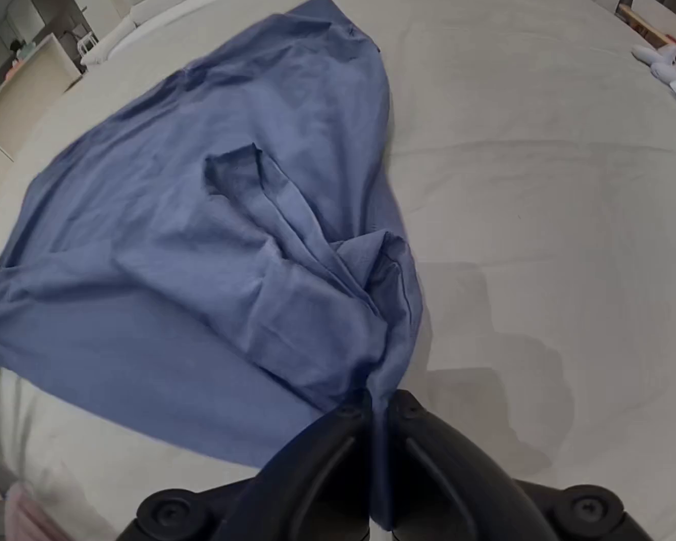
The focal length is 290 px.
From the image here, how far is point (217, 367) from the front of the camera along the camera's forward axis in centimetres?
14.8

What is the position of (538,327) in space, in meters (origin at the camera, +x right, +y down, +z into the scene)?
(0.111, 0.033, 0.134)

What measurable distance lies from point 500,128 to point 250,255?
20.2cm

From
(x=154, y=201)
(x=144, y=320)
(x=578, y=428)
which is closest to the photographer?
(x=578, y=428)

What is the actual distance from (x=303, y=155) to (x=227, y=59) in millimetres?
192

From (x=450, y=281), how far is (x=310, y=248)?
79 millimetres

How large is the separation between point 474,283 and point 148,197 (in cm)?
25.1

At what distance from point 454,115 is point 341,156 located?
105 millimetres

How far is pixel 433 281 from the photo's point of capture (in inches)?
6.13

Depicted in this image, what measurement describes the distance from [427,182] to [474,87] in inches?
4.94

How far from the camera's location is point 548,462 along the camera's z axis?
0.11m

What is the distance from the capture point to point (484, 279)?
15.0 centimetres

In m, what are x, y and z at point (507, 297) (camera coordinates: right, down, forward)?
(0.095, 0.015, 0.144)

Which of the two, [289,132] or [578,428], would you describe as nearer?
[578,428]

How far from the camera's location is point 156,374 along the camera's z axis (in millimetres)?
155

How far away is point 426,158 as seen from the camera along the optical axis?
0.606ft

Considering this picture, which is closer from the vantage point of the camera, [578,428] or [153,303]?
[578,428]

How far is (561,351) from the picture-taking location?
0.413ft

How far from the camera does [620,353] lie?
11.4 cm

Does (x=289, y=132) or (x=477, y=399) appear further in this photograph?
(x=289, y=132)

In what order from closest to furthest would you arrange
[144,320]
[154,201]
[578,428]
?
1. [578,428]
2. [144,320]
3. [154,201]

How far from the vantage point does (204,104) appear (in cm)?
23.1

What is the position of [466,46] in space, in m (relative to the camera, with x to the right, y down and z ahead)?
(0.131, -0.248, 0.234)
